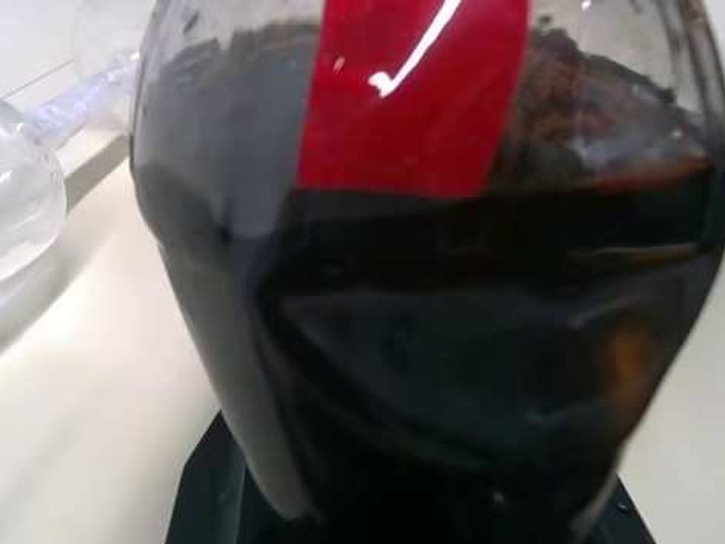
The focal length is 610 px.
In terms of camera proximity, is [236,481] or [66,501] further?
[66,501]

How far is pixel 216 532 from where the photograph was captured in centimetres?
6.1

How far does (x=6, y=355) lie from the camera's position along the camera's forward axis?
164 mm

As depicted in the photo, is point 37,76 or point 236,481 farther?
point 37,76

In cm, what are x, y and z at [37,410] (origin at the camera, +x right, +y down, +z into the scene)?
(-8.3, 3.6, 15.0)

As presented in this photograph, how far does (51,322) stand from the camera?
0.175m

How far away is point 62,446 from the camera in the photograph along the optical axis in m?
0.142

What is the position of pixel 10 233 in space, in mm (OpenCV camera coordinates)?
(-103, -11, 170)

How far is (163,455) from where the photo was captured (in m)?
0.141

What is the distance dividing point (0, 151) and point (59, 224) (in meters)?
0.026

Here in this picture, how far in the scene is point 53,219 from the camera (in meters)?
0.180

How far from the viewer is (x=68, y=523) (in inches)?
4.99

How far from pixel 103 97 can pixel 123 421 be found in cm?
12.6

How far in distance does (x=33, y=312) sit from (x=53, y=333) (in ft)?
0.042

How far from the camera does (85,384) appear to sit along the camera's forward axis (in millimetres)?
158

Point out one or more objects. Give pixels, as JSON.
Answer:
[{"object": "red label", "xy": [420, 50]}]

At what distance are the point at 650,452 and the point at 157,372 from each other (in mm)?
126
